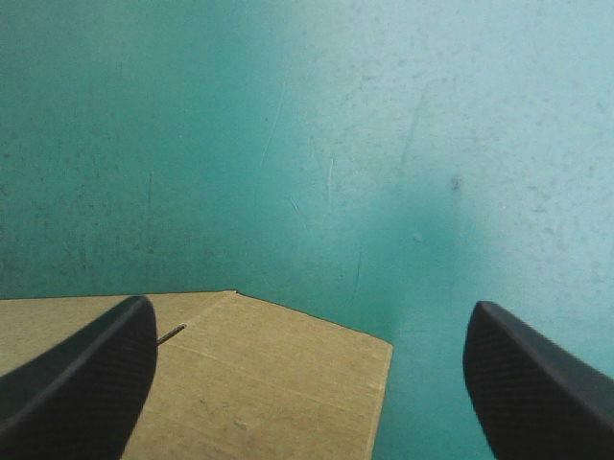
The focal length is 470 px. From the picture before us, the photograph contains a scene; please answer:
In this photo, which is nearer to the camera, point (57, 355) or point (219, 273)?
point (57, 355)

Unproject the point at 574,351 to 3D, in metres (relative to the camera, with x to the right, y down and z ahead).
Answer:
(0.141, 0.076, 0.252)

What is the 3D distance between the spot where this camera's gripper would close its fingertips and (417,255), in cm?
16.1

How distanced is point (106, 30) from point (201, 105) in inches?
3.37

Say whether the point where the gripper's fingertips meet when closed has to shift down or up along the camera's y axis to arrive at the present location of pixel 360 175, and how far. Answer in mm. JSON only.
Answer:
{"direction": "up", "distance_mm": 51}

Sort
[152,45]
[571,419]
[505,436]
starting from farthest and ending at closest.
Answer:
[152,45] > [505,436] > [571,419]

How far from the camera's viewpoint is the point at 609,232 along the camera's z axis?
245mm

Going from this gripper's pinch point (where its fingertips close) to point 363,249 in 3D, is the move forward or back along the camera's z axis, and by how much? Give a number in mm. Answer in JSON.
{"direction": "forward", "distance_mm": 156}

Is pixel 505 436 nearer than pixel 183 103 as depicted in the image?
Yes

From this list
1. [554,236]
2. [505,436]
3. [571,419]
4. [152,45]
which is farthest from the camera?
[152,45]

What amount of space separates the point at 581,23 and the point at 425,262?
0.147 m

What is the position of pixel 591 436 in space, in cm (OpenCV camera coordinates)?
(4.3, 3.5, 7.2)

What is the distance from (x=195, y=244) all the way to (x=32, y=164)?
13.5 cm

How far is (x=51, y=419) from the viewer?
0.075 metres

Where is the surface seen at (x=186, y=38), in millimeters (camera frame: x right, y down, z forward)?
(-76, -107, 302)

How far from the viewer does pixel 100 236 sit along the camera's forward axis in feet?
1.060

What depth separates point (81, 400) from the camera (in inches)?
3.37

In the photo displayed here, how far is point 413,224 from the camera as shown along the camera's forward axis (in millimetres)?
270

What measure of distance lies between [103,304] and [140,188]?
0.079 m

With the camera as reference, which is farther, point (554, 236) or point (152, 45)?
point (152, 45)

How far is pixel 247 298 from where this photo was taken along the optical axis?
29.6cm

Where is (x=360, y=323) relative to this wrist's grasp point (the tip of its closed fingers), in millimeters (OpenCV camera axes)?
(31, 36, 158)

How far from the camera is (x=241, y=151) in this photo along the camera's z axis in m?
0.296

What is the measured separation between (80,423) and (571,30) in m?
0.272

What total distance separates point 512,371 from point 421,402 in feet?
0.636

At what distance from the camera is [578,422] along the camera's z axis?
76 mm

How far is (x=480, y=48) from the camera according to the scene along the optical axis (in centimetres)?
25.8
